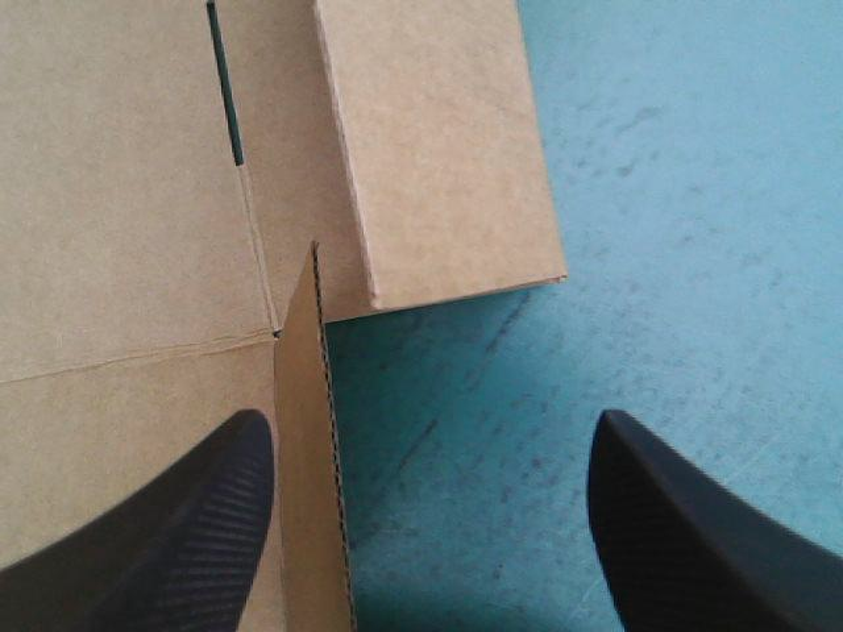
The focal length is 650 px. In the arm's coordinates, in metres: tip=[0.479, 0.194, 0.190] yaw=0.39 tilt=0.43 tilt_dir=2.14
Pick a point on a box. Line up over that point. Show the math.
Box: at (191, 138)
Going straight down, the gripper lands at: (446, 397)
Gap right in the picture ~ -0.092 m
Gap up in the picture ~ 0.089 m
Picture right, in the arm's axes = (cos(yaw), sin(yaw)) = (cos(0.39), sin(0.39)) = (0.925, 0.380)
Picture up, in the arm's axes = (-sin(yaw), cos(yaw)) = (-0.380, 0.925)
Move = gap right * picture right + gap up * picture up = -0.092 * (0.925, 0.380) + 0.089 * (-0.380, 0.925) = (-0.119, 0.047) m
Target = tip + move = (0.479, 0.194) + (-0.119, 0.047) = (0.360, 0.241) m
Distance to move = sqrt((-0.119)**2 + 0.047**2) = 0.128 m
Lined up to begin with (within 0.02 m)? 0.128 >= 0.02, so no
